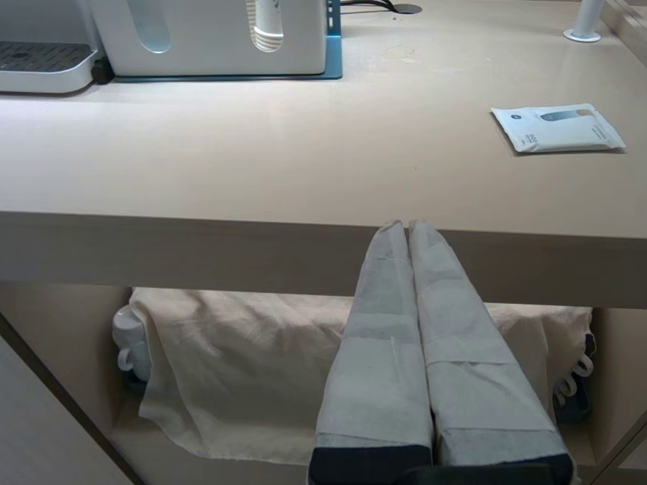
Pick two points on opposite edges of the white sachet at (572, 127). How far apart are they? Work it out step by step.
True size ≈ 12.0 cm
Edge pixels: (505, 131), (611, 125)
Apparent size = √((611 - 505)² + (131 - 125)²) = 106 px
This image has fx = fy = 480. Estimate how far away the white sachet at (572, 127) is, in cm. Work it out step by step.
Depth = focal length × true size / apparent size = 480 × 12.0 / 106 = 54.3 cm
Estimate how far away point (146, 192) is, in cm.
44.5
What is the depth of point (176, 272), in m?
0.472
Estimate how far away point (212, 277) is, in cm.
47.2
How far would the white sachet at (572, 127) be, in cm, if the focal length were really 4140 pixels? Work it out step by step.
Depth = focal length × true size / apparent size = 4140 × 12.0 / 106 = 468.7 cm
